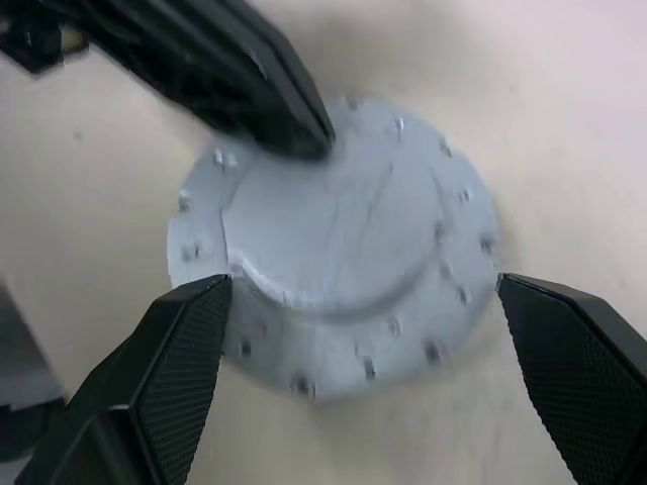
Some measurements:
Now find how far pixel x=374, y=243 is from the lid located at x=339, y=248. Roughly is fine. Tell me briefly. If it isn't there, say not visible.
The segment joining the lid located at x=339, y=248 and pixel x=374, y=243 has a length of 0.01 metres.
